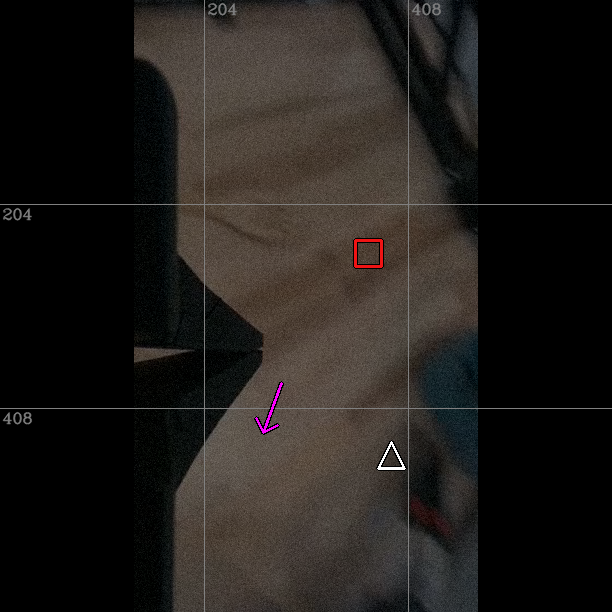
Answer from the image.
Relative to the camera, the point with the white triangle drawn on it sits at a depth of 0.438 m.
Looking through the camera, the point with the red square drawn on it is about 0.483 m away.
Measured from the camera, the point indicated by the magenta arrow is 0.371 m away.
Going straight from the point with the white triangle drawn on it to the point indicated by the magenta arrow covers 0.174 m.
